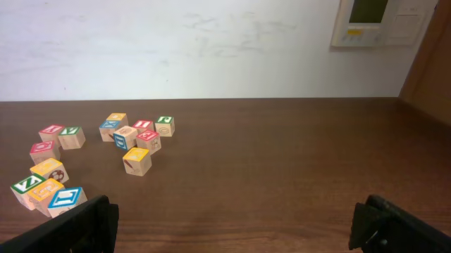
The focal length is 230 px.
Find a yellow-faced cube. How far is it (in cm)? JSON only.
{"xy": [137, 158], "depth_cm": 34.9}
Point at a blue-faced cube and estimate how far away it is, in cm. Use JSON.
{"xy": [69, 197], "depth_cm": 28.0}
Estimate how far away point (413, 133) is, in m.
0.49
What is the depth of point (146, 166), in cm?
36.6
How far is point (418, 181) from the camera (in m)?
0.36
